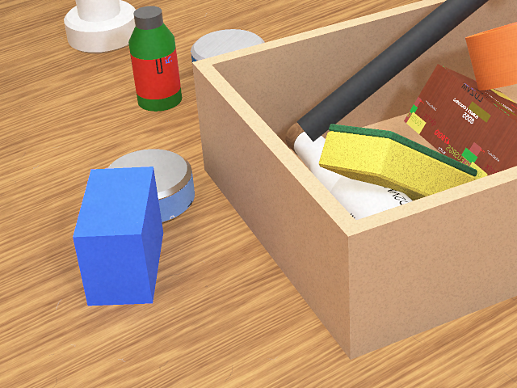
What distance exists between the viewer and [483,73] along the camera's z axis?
88.2 cm

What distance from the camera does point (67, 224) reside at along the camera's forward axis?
94.5 centimetres

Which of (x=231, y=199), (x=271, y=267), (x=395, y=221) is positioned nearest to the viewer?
(x=395, y=221)

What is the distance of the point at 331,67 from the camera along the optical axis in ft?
3.244

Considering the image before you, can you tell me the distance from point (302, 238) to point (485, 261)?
0.471 feet

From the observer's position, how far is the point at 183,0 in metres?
1.336

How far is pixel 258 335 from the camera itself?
807 millimetres

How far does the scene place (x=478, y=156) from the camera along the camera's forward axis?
868 mm

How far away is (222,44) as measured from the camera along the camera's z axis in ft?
3.768

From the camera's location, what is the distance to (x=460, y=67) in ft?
3.477

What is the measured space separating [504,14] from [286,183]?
38.7cm

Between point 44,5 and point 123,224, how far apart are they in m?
0.628

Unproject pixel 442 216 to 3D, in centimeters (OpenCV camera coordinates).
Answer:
(13.4, 1.6, 73.8)

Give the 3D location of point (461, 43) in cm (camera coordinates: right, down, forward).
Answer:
(20.9, -15.5, 104.3)

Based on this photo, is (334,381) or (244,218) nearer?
(334,381)

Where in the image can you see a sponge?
[391, 162]

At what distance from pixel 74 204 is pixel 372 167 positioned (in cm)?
32.1

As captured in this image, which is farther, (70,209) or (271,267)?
(70,209)

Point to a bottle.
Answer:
(154, 61)
